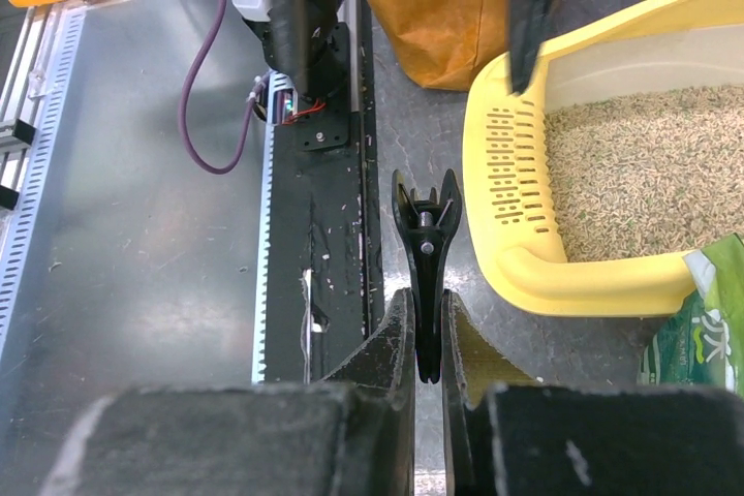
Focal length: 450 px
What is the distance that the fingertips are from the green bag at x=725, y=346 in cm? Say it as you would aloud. twenty centimetres
